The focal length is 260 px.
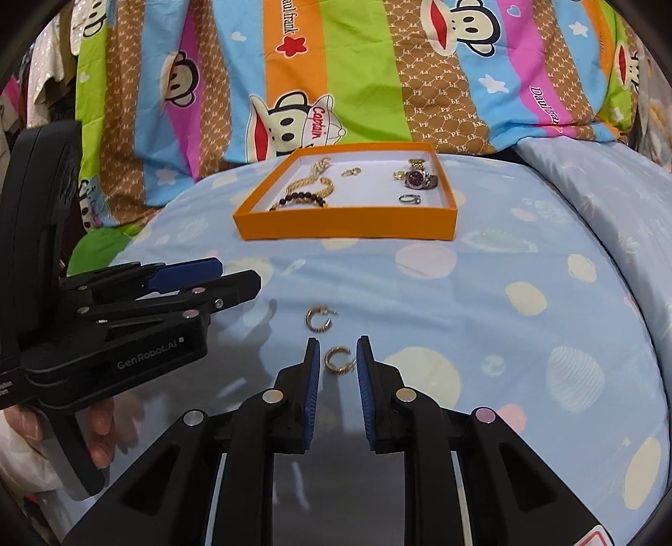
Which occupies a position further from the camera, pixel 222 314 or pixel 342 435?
pixel 222 314

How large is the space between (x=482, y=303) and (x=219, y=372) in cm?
18.5

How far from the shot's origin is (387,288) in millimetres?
182

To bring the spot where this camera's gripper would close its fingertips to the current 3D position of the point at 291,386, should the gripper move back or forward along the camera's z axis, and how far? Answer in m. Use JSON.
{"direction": "back", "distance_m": 0.044}

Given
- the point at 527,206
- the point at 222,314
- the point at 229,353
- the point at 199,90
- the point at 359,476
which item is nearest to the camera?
the point at 359,476

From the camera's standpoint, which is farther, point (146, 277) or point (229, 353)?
point (229, 353)

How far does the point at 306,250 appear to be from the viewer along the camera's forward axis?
22.7 cm

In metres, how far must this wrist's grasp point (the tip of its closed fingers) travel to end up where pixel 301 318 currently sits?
0.055

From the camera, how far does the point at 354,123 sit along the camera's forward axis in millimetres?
439

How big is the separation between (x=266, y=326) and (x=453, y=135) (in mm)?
434

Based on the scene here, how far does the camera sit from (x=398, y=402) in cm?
7.3

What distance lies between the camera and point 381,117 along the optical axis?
42.3 cm

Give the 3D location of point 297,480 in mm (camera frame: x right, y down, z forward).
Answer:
(-20, 100, 103)

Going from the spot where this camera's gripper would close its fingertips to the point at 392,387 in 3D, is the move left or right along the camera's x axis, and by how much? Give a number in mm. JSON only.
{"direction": "right", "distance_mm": 18}

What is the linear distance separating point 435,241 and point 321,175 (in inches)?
8.19

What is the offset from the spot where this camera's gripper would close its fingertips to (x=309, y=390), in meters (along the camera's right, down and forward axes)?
(-0.011, 0.001, -0.045)

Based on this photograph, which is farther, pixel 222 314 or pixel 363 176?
pixel 363 176

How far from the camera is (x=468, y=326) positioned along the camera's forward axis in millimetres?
149

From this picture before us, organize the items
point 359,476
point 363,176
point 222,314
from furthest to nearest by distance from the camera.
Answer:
point 363,176, point 222,314, point 359,476

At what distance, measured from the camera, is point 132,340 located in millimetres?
66

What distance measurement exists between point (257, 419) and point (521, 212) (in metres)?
0.299

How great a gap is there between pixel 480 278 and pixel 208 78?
77.1cm

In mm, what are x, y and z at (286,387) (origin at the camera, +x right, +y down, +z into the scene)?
(-18, 37, 85)

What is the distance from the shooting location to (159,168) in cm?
52.1

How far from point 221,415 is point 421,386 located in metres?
0.103

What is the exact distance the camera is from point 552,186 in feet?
0.866

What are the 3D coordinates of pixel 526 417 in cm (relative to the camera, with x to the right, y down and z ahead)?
(10.3, 7.3, 9.9)
